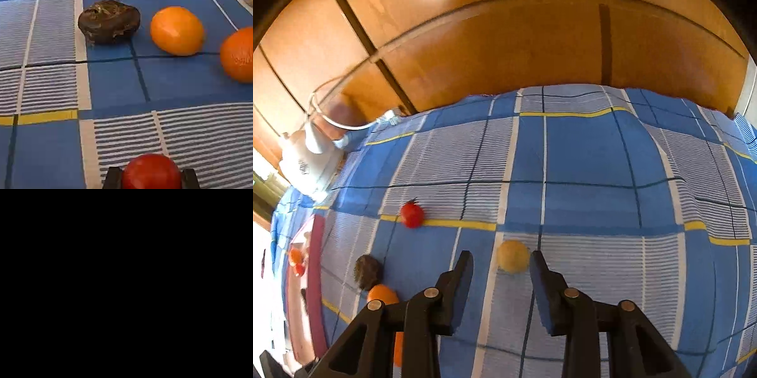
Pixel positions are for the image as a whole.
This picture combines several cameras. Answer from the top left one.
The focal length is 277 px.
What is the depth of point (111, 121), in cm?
15.3
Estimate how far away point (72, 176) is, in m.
0.126
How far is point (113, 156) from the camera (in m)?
0.137
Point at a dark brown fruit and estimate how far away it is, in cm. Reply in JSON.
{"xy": [109, 21], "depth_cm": 18.7}
